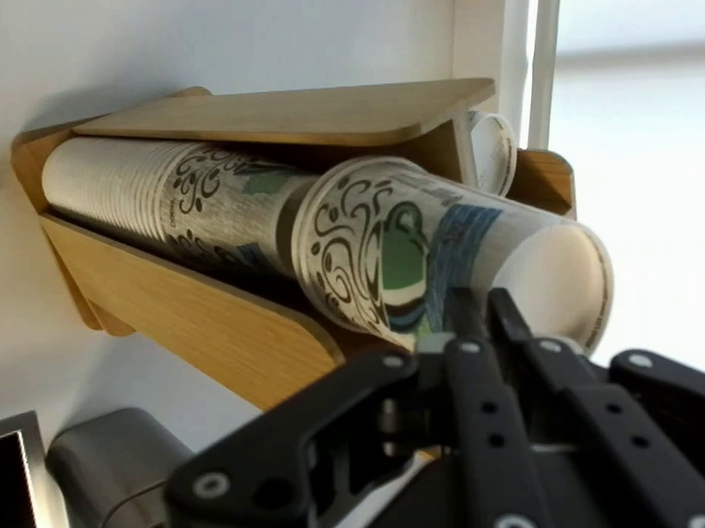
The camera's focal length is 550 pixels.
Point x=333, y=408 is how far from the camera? approx. 103mm
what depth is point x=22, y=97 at approx. 539mm
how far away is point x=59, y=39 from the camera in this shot approx. 550mm
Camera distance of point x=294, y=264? approx. 246mm
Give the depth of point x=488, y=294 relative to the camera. approx. 160mm
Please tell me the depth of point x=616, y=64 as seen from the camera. approx. 845mm
